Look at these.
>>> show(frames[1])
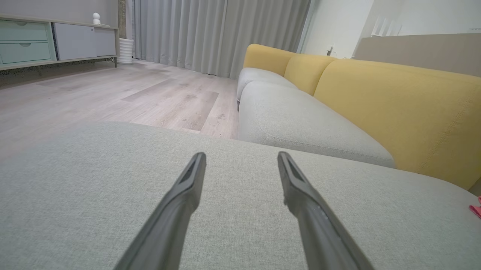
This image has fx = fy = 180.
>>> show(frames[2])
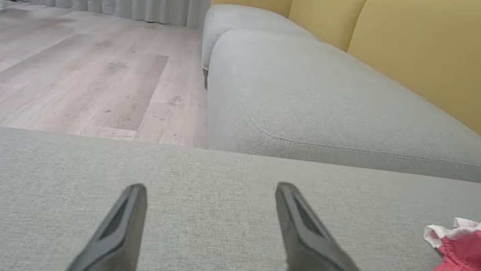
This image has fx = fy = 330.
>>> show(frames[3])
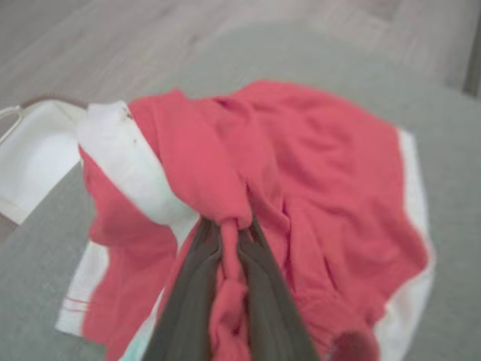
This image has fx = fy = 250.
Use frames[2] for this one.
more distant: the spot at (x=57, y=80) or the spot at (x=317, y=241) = The spot at (x=57, y=80).
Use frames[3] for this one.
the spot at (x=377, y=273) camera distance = 13cm.
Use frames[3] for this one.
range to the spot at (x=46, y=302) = 13cm.
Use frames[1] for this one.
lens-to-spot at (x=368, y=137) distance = 76cm.
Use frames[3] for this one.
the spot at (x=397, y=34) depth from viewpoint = 82cm.
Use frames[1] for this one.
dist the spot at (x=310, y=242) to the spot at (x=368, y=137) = 87cm.
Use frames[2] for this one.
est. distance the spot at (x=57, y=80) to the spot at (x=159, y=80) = 50cm.
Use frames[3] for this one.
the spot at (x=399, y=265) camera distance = 13cm.
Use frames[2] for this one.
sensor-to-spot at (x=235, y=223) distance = 26cm.
